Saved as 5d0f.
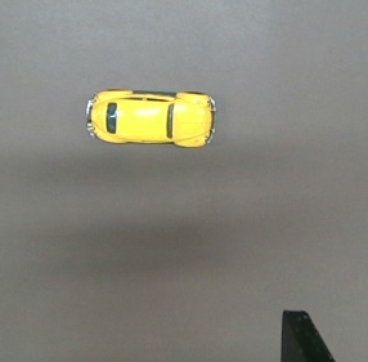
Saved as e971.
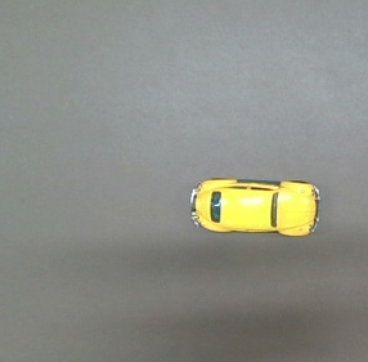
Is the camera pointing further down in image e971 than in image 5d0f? No.
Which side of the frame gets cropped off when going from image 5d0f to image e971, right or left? Right.
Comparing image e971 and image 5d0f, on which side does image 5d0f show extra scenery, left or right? Right.
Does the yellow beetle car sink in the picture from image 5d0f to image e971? Yes.
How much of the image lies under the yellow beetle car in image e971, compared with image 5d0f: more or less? Less.
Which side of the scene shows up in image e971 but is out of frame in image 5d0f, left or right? Left.
